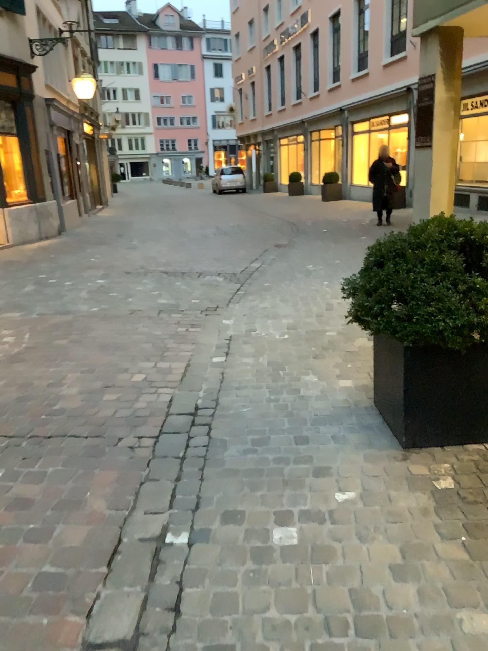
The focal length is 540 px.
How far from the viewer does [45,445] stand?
106 inches

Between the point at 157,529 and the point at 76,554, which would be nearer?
the point at 76,554

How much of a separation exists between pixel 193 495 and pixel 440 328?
123 cm

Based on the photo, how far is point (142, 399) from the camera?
3.22m

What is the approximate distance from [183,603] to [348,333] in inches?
111

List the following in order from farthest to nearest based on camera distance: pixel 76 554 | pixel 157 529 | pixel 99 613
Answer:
pixel 157 529 → pixel 76 554 → pixel 99 613

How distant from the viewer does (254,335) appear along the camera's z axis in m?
4.32

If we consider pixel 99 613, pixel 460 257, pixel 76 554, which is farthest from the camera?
pixel 460 257

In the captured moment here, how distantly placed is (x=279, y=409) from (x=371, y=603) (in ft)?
4.68

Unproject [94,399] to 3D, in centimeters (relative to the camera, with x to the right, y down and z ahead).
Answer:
(-88, 48, 322)

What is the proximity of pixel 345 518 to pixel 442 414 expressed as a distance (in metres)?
0.76

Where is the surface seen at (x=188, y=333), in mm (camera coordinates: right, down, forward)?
(-450, 121, 4449)

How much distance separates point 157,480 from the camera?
93.7 inches

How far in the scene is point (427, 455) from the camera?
2.43m

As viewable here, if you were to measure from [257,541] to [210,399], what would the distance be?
1.33m

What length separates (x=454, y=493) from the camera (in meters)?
2.14

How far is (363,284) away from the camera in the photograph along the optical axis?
2506mm

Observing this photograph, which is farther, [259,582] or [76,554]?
[76,554]

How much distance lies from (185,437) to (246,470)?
1.53 feet

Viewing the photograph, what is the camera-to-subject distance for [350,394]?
3.15 m

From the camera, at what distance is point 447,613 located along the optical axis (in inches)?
62.8

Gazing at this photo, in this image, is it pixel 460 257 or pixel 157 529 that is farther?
pixel 460 257

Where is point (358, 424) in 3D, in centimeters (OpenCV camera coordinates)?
(59, 54, 277)
